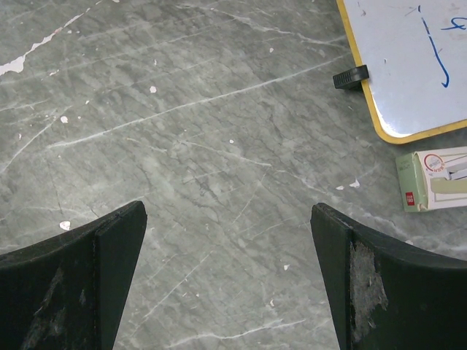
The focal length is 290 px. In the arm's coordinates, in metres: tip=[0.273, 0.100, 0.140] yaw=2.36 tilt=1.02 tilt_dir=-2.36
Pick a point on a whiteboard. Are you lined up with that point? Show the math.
Whiteboard: pixel (411, 44)
Going straight down, the gripper lands at: (234, 208)
Gap right in the image ≈ 0.158 m
Gap up in the image ≈ 0.146 m
Image right, in the arm's axes = (cos(yaw), sin(yaw)) = (cos(2.36), sin(2.36)) = (-0.710, 0.704)
Image up, in the arm's axes = (-sin(yaw), cos(yaw)) = (-0.704, -0.710)
Move = gap right × image right + gap up × image up = 0.158 × (-0.710, 0.704) + 0.146 × (-0.704, -0.710) = (-0.215, 0.008) m
Goal = tip + move = (0.273, 0.100) + (-0.215, 0.008) = (0.058, 0.108) m
Distance to move = √((-0.215)² + 0.008²) = 0.215 m
Lined up (within 0.02 m)? 0.215 ≥ 0.02, so no
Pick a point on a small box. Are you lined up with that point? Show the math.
Small box: pixel (432, 175)
Going straight down, the gripper lands at: (234, 208)
Gap right in the image ≈ 0.175 m
Gap up in the image ≈ 0.029 m
Image right, in the arm's axes = (cos(yaw), sin(yaw)) = (cos(2.36), sin(2.36)) = (-0.710, 0.704)
Image up, in the arm's axes = (-sin(yaw), cos(yaw)) = (-0.704, -0.710)
Move = gap right × image right + gap up × image up = 0.175 × (-0.710, 0.704) + 0.029 × (-0.704, -0.710) = (-0.145, 0.103) m
Goal = tip + move = (0.273, 0.100) + (-0.145, 0.103) = (0.128, 0.203) m
Distance to move = √((-0.145)² + 0.103²) = 0.178 m
Lined up (within 0.02 m)? 0.178 ≥ 0.02, so no
